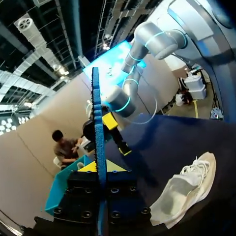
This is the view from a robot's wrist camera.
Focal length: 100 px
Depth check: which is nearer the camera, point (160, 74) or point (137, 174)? point (137, 174)
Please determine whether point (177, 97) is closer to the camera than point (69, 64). yes
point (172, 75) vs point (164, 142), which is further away point (172, 75)
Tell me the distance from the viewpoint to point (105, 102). about 0.46 m
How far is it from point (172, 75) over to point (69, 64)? about 6.14 m
